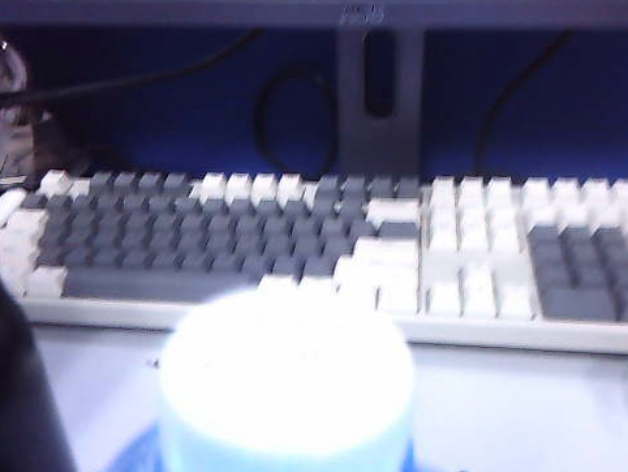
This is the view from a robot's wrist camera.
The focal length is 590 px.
depth check: point x=559, y=256 vs point x=486, y=56, which is farther -> Point x=486, y=56.
How much further from the camera does point x=332, y=116 appear to be than the keyboard located at x=304, y=245? -> 10.8 centimeters.
camera to point x=274, y=277 distance pls -> 35.3 centimeters.
what is distance of point x=8, y=114 to the camera -> 46.8 centimeters.
which is nearer, point x=605, y=471 or point x=104, y=408 -> Point x=605, y=471.
